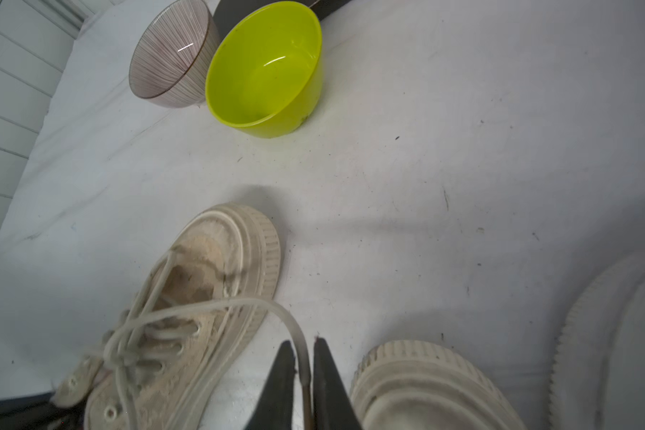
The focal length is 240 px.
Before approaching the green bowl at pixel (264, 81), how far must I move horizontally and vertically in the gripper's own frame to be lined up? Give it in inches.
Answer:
Aligning the claw with the green bowl at pixel (264, 81) in the gripper's own frame takes 1.7 in to the left and 3.6 in up.
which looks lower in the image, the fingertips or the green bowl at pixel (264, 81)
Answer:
The fingertips are lower in the image.
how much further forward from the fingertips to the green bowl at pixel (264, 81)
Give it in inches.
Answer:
Looks like 8.8 in.
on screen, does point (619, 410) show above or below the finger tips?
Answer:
Point (619, 410) appears below the finger tips in the frame.
